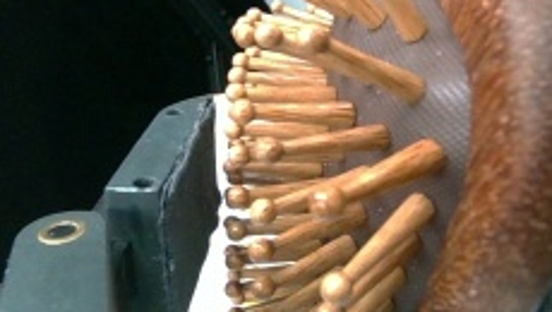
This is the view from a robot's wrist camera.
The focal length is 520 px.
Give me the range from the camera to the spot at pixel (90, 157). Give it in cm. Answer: 139
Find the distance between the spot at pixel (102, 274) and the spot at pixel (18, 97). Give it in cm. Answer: 134
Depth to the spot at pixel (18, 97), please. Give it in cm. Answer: 126
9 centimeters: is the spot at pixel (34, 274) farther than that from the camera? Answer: no
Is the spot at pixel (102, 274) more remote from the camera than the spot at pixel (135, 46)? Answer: no
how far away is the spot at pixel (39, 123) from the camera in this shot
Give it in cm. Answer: 130
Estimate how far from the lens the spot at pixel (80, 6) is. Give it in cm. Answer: 133
